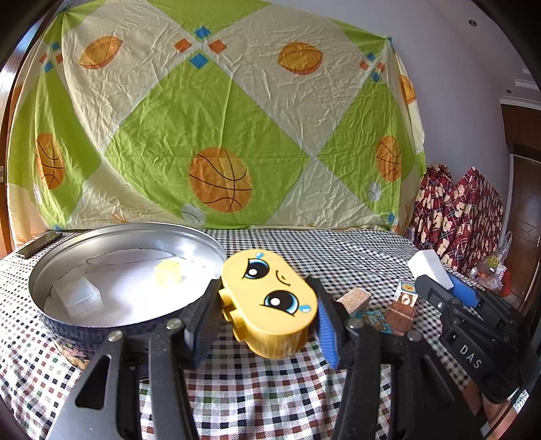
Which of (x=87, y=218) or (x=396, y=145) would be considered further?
(x=396, y=145)

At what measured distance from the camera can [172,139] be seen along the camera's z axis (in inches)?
16.28

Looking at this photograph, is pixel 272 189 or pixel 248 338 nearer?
pixel 248 338

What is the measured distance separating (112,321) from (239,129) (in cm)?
45.8

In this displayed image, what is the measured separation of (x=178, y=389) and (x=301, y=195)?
54.5 centimetres

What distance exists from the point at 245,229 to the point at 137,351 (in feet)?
1.632

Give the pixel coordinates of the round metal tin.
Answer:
(101, 325)

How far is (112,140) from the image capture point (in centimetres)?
36.7

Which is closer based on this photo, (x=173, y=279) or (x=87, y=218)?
(x=173, y=279)

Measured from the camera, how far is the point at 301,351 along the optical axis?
18.6cm

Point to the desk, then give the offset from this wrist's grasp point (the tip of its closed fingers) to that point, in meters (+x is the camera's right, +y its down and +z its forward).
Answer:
(271, 389), offset (0.006, 0.101, 0.009)

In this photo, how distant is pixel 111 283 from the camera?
23.7 cm

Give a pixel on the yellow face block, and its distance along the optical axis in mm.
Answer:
(271, 301), 97 mm

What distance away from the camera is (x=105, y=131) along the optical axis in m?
0.351

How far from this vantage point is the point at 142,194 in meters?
0.449

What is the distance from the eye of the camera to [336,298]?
0.948 ft

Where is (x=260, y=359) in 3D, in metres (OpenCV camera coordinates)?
(-0.004, 0.125, 0.173)

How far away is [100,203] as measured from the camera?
415 mm

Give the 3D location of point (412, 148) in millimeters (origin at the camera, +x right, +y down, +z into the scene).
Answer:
(596, -337, 629)

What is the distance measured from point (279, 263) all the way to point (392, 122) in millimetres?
744
